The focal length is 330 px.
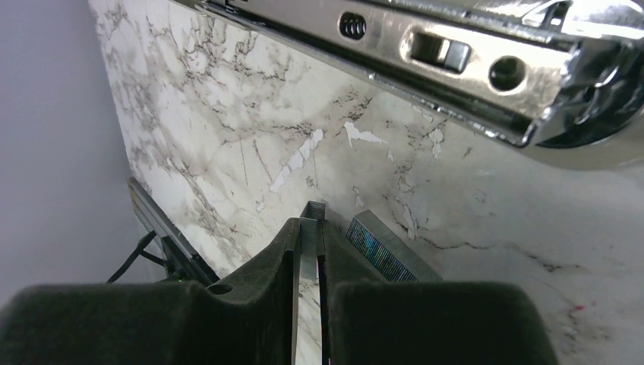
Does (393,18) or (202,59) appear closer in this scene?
(393,18)

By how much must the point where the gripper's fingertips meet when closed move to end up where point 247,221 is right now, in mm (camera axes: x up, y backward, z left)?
(-6, -72, 46)

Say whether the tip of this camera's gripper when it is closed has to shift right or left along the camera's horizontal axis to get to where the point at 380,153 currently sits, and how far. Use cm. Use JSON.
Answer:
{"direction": "right", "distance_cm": 2.5}

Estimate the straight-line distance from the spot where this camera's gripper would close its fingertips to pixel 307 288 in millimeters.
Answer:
51

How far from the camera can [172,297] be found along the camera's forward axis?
0.03 metres

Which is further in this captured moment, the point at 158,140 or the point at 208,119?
the point at 158,140

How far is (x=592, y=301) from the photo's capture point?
0.08 meters

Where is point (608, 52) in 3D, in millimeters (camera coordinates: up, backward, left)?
(21, -52, -45)

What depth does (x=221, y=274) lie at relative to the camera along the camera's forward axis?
0.30 m

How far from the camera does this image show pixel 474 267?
0.10 m

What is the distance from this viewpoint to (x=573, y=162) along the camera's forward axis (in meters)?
0.07

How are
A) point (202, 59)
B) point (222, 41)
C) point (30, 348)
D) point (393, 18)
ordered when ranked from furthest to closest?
point (202, 59) → point (222, 41) → point (393, 18) → point (30, 348)

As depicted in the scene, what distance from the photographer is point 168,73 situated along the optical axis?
0.26 m

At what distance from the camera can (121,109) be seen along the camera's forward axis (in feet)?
1.48

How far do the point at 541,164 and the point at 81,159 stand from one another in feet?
2.01

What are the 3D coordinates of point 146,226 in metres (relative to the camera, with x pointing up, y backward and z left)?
(-0.070, -0.540, 0.291)

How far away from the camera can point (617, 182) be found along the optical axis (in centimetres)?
6.8

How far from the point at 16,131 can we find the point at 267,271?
1.830 ft

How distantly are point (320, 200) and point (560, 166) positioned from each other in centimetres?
9.7

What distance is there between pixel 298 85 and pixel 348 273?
0.09 meters

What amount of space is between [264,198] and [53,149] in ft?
1.55

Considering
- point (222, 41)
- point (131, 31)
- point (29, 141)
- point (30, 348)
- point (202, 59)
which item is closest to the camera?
point (30, 348)

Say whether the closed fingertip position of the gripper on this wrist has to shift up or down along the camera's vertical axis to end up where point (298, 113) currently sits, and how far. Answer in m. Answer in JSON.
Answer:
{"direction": "up", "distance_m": 0.050}

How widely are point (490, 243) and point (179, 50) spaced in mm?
232

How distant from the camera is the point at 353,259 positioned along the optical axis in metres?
0.10

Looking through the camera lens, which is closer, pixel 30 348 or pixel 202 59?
pixel 30 348

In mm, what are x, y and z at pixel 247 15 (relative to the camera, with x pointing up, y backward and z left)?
(56, -109, 25)
